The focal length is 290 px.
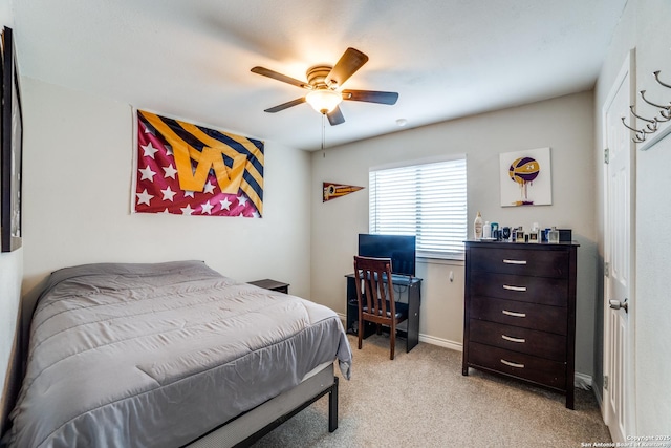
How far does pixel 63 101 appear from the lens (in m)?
2.53

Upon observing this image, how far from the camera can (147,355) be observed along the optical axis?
4.26 feet

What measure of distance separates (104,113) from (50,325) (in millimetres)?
2018

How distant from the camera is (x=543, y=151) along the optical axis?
106 inches

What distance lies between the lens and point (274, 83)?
7.88 ft

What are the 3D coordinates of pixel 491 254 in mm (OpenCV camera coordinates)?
(1320, 258, 2490)

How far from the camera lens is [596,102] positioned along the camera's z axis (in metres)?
2.40

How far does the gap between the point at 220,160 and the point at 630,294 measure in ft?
12.1

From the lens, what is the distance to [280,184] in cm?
423

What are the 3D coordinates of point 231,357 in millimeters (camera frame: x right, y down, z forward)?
(-503, 642, 1417)

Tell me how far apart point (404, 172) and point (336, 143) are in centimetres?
111

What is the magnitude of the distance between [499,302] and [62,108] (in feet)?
13.3

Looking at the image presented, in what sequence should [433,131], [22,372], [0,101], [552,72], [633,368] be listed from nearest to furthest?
1. [0,101]
2. [633,368]
3. [22,372]
4. [552,72]
5. [433,131]

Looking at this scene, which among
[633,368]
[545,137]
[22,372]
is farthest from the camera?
[545,137]

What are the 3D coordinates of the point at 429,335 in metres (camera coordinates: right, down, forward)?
(1.08, 1.28, 3.39)

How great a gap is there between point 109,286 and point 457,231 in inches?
130

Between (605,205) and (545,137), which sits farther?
(545,137)

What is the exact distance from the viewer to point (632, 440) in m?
1.32

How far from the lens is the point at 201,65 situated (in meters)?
2.15

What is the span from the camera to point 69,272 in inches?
94.7

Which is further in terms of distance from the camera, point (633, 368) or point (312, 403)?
point (312, 403)

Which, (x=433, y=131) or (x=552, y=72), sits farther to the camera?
(x=433, y=131)

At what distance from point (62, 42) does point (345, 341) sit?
2.71m
